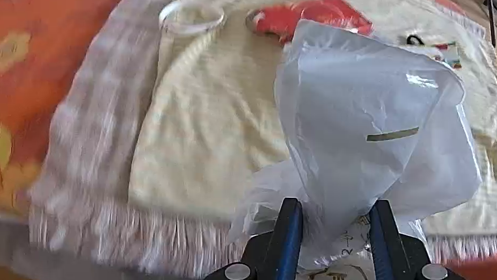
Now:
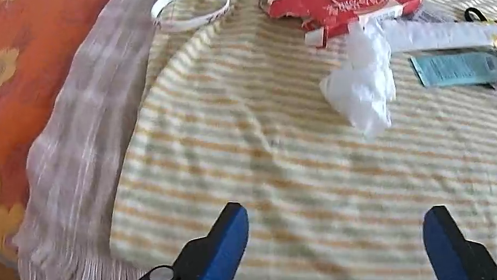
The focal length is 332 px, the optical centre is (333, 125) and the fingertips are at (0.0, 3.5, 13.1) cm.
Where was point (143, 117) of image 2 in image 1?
[158, 97]
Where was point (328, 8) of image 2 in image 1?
[300, 28]
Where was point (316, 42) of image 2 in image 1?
[291, 52]
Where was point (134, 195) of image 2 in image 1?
[151, 155]
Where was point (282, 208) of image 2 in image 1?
[268, 169]
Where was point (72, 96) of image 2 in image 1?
[90, 76]
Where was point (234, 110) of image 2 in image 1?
[229, 95]
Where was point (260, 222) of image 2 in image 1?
[250, 178]
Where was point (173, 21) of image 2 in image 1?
[177, 28]
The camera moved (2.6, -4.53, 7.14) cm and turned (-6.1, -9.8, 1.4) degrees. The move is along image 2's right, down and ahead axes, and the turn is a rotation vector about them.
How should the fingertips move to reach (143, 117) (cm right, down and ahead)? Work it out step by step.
Same point in image 1: (158, 97)
Lens distortion: noticeable, but triangulation still works here
Without the rotation = (158, 97) rotated by (6.1, 9.8, -1.4) degrees = (222, 68)
Parallax in x = 222 - 143 = 79 px
Pixels from centre = 222 - 333 = -111 px
Depth = (focal length × move right - pixels from centre × move ahead) / parallax = (332 × 2.6 - (-111) × 7.14) / 79 = (863.2 - (-792.54)) / 79 = 1655.74 / 79 = 21.0 cm
Right of the camera ≈ -13.6 cm
Down from the camera ≈ -0.5 cm
Offset = (right, down, depth) - fingertips = (-13.6, -0.5, 21.0) - (0.0, 3.5, 13.1) = (-13.6, -4.0, 7.9) cm
Between the fingers? no
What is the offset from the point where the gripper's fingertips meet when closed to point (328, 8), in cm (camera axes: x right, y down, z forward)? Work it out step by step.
Same point in image 1: (300, 28)
Lens distortion: small
Without the rotation = (300, 28) rotated by (6.1, 9.8, -1.4) degrees = (354, -11)
Parallax in x = 354 - 328 = 26 px
Pixels from centre = 354 - 333 = 21 px
Depth = (focal length × move right - pixels from centre × move ahead) / parallax = (332 × 2.6 - 21 × 7.14) / 26 = (863.2 - 149.94) / 26 = 713.26 / 26 = 27.4 cm
Right of the camera ≈ -0.4 cm
Down from the camera ≈ -10.0 cm
Offset = (right, down, depth) - fingertips = (-0.4, -10.0, 27.4) - (0.0, 3.5, 13.1) = (-0.4, -13.5, 14.3) cm
Between the fingers? no
